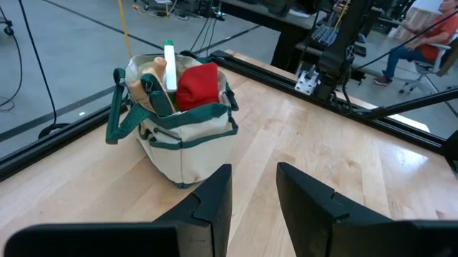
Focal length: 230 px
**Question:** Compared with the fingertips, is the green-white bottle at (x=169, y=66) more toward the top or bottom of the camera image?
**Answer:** top

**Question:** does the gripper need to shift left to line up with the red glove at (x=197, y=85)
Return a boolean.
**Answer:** true

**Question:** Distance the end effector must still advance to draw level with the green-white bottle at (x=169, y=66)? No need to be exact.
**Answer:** approximately 24 cm

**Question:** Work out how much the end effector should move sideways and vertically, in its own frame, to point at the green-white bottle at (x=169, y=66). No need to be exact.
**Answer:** 10 cm left, 3 cm up

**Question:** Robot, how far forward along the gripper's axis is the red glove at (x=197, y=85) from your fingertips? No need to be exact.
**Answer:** approximately 23 cm

